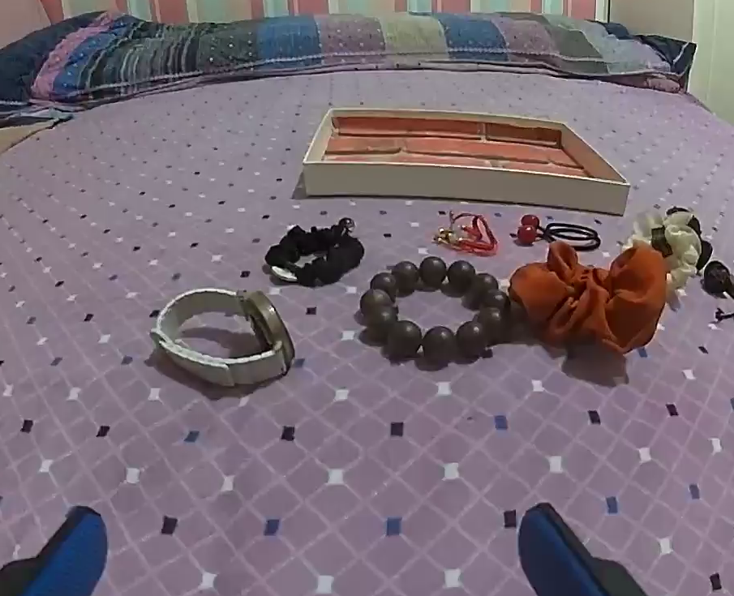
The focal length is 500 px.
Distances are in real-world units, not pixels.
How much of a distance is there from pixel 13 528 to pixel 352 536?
0.566ft

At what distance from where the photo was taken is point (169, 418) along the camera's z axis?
0.809 ft

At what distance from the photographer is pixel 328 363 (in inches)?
11.07

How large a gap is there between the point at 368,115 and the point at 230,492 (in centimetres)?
57.7

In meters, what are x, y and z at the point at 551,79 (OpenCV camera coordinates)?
(0.497, -0.589, 1.181)

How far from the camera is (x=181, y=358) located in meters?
0.263

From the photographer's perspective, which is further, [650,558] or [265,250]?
[265,250]

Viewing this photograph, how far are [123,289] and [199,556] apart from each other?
23.2 cm

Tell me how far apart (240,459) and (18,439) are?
0.454 ft

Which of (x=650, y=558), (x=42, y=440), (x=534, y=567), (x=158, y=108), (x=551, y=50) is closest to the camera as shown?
(x=534, y=567)

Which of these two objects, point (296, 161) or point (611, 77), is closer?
point (296, 161)

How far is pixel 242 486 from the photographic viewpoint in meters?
0.217

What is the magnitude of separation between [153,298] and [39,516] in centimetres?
18.2

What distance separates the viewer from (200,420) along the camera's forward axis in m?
0.247

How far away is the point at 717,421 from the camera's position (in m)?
0.237

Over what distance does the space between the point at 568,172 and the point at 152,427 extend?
539mm

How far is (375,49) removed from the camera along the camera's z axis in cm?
119.8

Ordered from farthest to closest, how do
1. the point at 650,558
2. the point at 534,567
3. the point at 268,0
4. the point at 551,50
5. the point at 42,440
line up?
the point at 268,0
the point at 551,50
the point at 42,440
the point at 650,558
the point at 534,567

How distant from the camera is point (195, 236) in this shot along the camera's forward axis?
42.3 centimetres

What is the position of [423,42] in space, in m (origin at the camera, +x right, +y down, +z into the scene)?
(0.165, -0.682, 1.205)

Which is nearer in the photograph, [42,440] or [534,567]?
[534,567]

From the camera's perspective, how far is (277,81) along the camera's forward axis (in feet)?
3.665

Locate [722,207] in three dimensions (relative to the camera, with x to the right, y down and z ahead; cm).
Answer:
(46.2, -13.1, 52.2)
